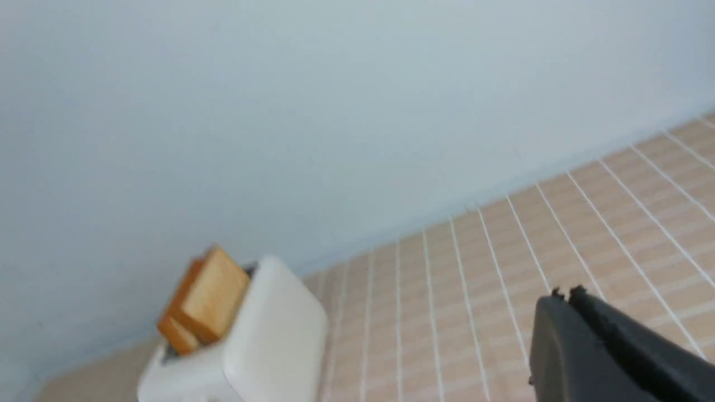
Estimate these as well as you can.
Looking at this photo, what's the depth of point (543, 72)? ~69.2 centimetres
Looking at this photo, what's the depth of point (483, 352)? ~55.9 centimetres
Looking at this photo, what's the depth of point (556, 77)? ~69.5 centimetres
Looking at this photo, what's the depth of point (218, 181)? ~78.2 centimetres
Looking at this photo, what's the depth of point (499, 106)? ~71.8 centimetres
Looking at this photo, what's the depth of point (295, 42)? ~67.4 centimetres
